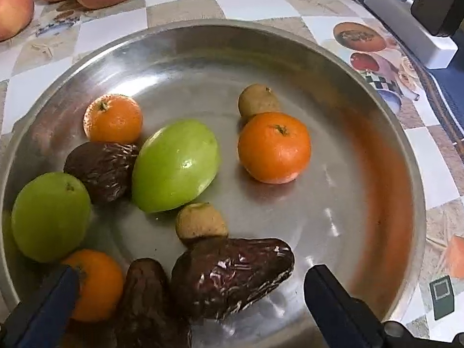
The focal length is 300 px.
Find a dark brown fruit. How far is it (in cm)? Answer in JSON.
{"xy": [232, 277], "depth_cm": 11.3}
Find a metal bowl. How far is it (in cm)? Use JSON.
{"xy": [375, 154], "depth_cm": 14.4}
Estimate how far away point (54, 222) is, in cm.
11.9
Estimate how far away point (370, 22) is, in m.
0.204
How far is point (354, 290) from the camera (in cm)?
12.5
